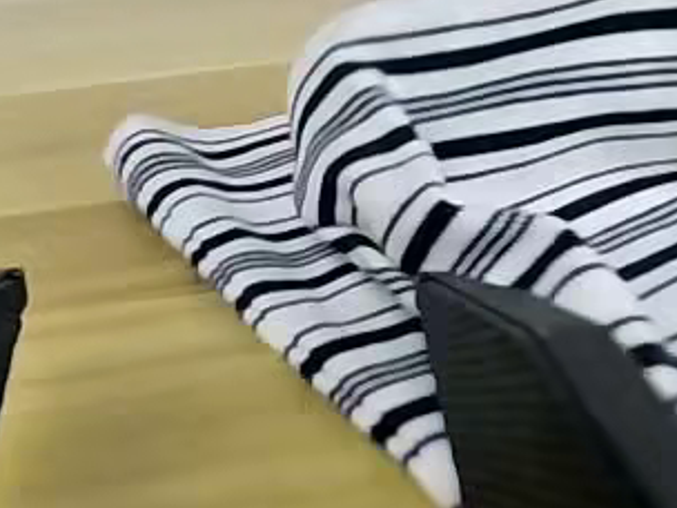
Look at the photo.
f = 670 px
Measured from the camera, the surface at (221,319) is 0.133 meters away.
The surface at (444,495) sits 0.110 meters from the camera.
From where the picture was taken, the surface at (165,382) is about 0.121 meters away.
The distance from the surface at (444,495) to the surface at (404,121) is 0.069 meters.
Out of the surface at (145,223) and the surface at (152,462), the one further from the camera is the surface at (145,223).
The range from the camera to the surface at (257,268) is 0.136 meters.
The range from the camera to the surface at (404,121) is 0.138 meters.
